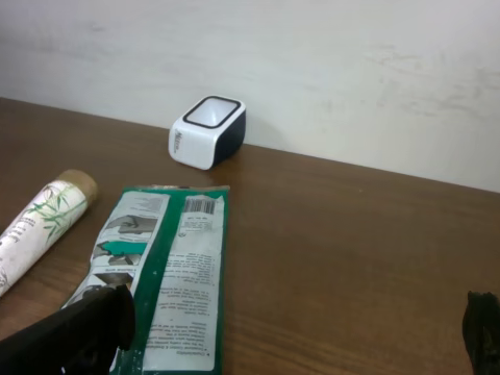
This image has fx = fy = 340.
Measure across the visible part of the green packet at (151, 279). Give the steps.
Physical span ≈ 11.9 cm
Edge pixels: (85, 277), (222, 282)
Span in the image = √((222 - 85)² + (282 - 277)²) = 137 px
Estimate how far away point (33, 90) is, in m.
0.728
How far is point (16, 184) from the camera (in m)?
0.454
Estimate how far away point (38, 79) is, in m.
0.713
